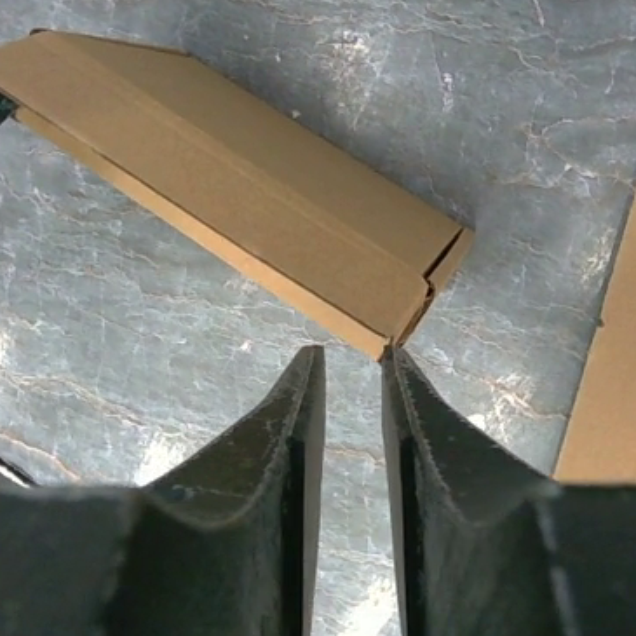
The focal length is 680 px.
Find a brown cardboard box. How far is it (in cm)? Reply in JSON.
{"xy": [300, 216], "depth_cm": 17.8}
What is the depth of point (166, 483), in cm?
8.0
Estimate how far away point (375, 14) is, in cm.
24.0
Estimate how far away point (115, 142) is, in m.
0.17
